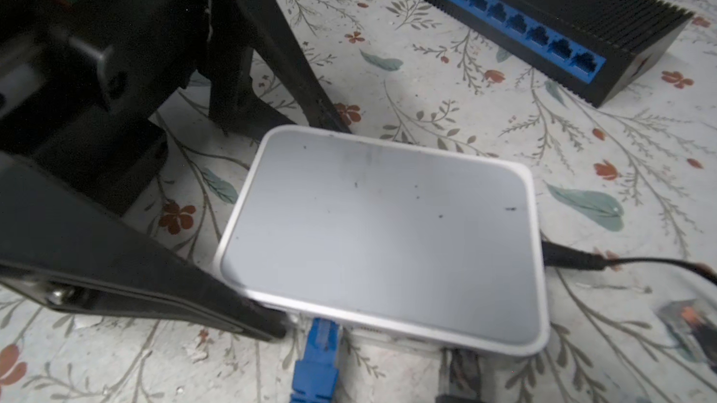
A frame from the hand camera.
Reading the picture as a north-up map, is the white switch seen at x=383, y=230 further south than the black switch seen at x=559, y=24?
yes
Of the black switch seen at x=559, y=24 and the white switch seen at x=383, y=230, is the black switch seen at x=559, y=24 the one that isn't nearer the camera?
yes
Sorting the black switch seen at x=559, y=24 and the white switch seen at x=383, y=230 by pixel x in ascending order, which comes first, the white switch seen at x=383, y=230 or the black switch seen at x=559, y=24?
the white switch
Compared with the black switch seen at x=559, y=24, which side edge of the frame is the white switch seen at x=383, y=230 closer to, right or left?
left
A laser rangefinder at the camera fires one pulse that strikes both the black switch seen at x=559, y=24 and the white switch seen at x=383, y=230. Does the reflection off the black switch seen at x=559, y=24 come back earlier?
no
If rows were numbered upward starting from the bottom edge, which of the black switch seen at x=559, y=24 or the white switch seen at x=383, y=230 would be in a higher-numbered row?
the black switch
